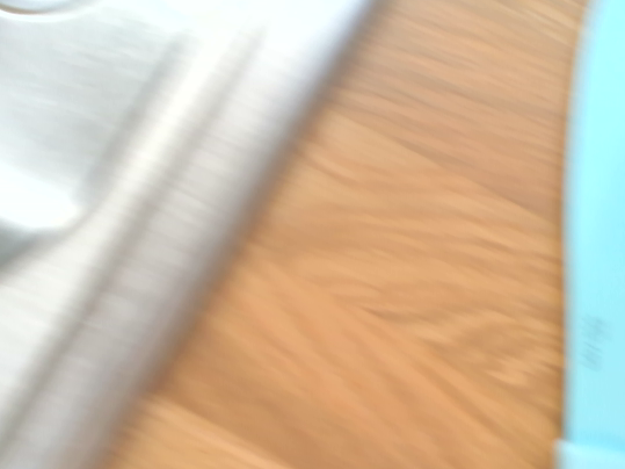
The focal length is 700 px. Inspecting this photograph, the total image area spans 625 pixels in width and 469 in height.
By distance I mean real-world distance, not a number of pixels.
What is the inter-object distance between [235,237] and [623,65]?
133 mm

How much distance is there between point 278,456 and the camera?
220 millimetres

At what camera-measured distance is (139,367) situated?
0.710 feet

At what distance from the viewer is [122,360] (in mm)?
214

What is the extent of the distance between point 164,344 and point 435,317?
0.086 meters

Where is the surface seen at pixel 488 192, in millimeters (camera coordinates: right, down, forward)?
(56, -13, 224)

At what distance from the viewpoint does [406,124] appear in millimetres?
226

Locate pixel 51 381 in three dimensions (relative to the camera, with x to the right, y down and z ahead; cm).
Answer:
(-7.8, 4.4, 21.1)

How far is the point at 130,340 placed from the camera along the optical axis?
21.4 cm

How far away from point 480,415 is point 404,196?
0.239 ft

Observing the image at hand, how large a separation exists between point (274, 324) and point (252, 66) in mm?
80

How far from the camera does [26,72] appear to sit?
221 mm

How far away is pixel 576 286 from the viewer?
0.219m

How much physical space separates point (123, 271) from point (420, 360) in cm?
9.6

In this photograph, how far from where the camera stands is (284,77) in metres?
0.215

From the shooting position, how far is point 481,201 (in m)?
0.224

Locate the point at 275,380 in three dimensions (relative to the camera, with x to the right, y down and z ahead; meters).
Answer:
(-0.012, 0.046, 0.222)

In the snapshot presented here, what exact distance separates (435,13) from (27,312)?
0.517 ft
